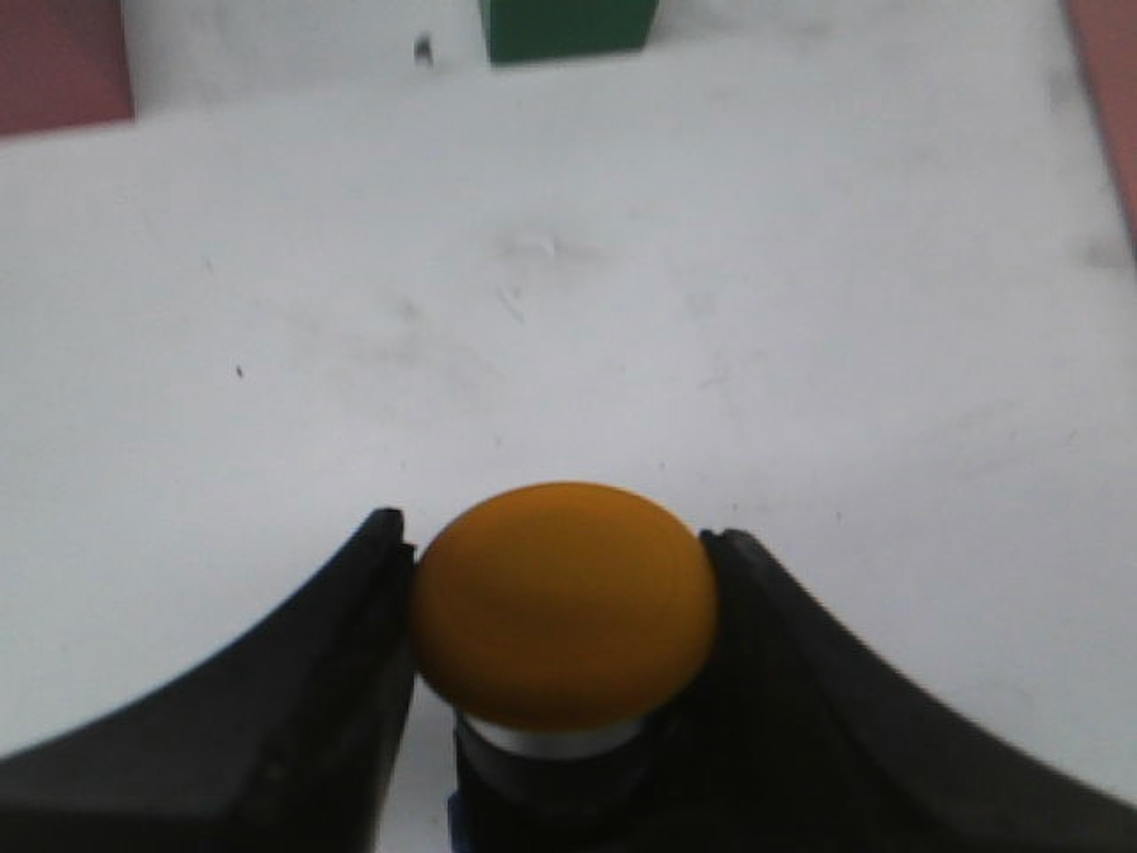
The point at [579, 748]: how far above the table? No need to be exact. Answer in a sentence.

Its height is 14cm.

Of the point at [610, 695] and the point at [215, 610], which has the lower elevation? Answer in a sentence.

It's the point at [215, 610].

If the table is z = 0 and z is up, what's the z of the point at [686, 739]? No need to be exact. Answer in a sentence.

Its height is 13cm.

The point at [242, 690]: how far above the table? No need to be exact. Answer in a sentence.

It's 16cm up.

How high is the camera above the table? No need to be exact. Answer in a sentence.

The camera is at 24cm.

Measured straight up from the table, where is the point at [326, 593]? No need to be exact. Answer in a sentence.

It's 15cm up.

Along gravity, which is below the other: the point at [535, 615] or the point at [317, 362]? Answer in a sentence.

The point at [317, 362] is lower.

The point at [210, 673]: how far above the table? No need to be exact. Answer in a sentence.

Its height is 16cm.

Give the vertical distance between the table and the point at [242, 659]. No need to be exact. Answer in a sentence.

It's 16cm up.

